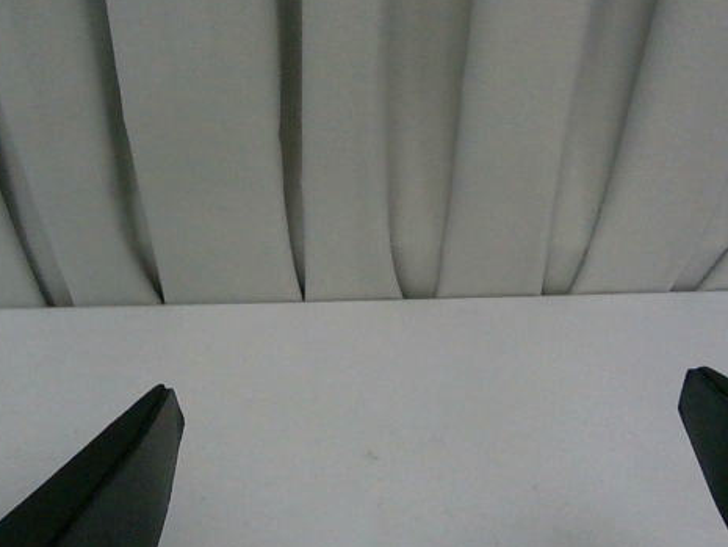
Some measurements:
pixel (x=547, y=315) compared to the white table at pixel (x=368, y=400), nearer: white table at pixel (x=368, y=400)
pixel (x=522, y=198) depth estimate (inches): 20
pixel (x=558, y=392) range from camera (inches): 19
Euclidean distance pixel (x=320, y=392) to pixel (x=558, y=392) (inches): 7
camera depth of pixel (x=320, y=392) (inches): 19
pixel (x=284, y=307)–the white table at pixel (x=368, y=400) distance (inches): 5
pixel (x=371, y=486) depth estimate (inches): 16
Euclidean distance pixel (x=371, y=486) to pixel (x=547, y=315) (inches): 10
